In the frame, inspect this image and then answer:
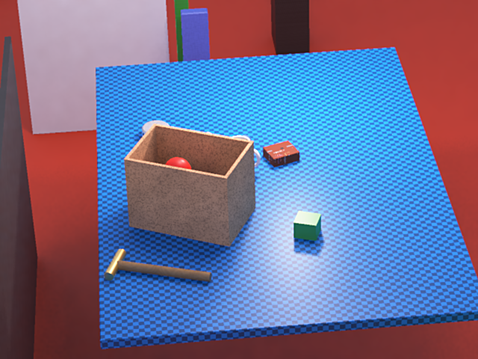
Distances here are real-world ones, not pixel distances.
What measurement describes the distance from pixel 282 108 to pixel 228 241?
76.0 centimetres

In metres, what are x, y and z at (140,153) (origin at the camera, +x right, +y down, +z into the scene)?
(-0.272, -0.071, 4.365)

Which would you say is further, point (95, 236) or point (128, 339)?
point (95, 236)

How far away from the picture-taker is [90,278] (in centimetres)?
547.3

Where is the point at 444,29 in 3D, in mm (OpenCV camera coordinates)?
(902, -657, 6954)

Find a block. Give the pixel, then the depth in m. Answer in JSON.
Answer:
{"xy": [307, 226], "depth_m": 4.303}

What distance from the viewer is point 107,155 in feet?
15.518

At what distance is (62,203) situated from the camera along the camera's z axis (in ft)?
19.288

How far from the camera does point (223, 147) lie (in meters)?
4.387

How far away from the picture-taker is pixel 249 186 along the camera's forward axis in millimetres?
4377

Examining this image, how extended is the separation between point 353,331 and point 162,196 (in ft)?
3.749

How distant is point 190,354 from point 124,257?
0.929 m

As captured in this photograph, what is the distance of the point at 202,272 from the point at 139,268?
0.173m

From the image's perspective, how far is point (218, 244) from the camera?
432.1 cm

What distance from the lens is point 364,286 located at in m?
4.141

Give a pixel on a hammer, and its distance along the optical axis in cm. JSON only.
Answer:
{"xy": [151, 269], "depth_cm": 419.7}

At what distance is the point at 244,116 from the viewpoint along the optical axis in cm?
489.8

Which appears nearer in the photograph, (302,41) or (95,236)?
(95,236)
